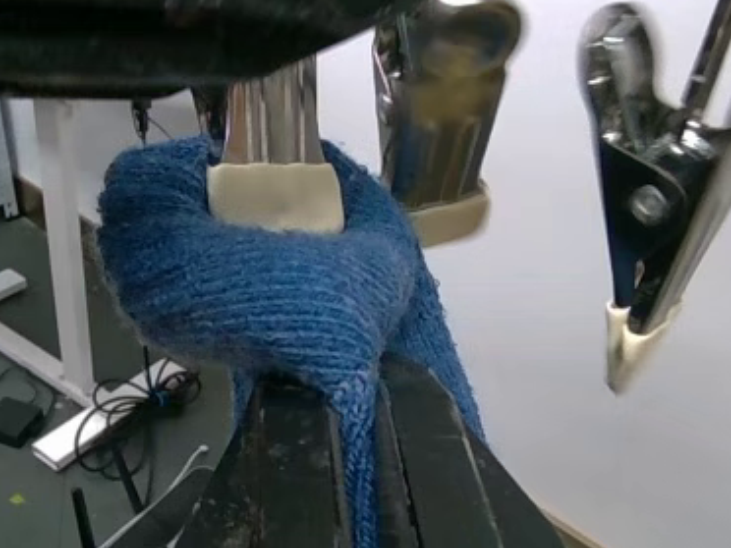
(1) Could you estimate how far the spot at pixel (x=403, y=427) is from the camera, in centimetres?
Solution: 7.6
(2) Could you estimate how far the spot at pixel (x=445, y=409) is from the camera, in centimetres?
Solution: 8.0
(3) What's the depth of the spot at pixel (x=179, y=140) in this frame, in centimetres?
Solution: 9.9
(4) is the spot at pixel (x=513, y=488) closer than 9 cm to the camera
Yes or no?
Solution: Yes.
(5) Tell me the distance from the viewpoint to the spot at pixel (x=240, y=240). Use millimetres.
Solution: 90
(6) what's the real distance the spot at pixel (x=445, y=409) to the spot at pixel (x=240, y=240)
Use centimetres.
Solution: 3.1
